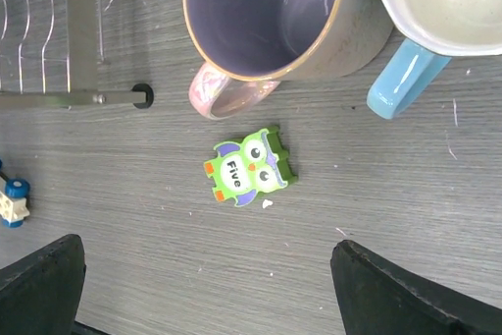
> Suppose a toss meant for the blue mug at [415, 66] hit the purple-lined mug at [288, 22] instead. Did it go wide to the right or left of the target, as seen by the camera?
Left.
> To stack the purple-lined mug at [288, 22] on top of the blue mug at [415, 66], which way across the picture must the purple-lined mug at [288, 22] be moved, right or left?
Right.
> Of the purple-lined mug at [288, 22] and the blue mug at [415, 66], is the purple-lined mug at [288, 22] the one that isn't nearer the camera?
Yes.
> Which of the purple-lined mug at [288, 22] or the blue mug at [415, 66] could a straight wire from the camera reach using the shorter length?
The blue mug.
